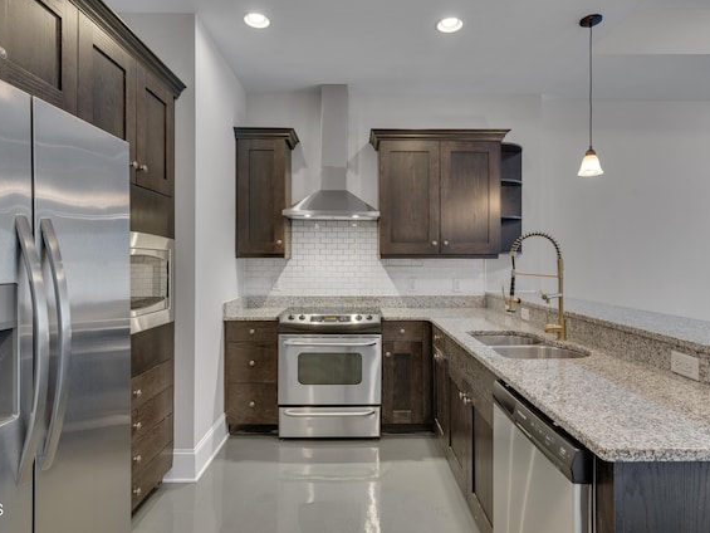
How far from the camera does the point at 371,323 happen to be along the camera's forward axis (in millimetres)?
3252

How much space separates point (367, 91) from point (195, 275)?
7.83ft

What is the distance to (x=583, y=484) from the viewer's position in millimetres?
1033

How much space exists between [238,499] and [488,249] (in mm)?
2687

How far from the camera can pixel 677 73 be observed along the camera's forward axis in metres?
3.48

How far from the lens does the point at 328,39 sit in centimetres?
296

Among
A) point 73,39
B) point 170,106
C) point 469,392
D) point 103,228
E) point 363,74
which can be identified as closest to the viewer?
point 103,228

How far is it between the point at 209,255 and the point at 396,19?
6.62 ft

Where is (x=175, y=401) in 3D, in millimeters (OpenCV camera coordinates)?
(-1130, 851, 2644)

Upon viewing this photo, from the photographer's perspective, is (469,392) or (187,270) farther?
(187,270)

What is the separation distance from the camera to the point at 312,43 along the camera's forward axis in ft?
9.89

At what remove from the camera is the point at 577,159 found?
13.3 feet

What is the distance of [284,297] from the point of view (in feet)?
12.9

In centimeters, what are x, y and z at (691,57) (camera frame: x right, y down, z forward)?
(264, -164, 319)

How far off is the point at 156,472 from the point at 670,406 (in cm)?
251

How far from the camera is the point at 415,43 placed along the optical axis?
9.89 ft

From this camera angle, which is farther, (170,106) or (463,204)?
(463,204)

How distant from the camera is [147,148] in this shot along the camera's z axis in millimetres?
2317

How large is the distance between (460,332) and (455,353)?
131mm

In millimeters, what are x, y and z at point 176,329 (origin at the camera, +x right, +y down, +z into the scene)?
(-1123, 400, 2645)

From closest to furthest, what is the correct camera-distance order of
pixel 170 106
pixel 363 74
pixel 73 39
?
pixel 73 39
pixel 170 106
pixel 363 74

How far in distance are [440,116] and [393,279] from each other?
1.63 m

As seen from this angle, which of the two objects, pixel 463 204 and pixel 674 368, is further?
pixel 463 204
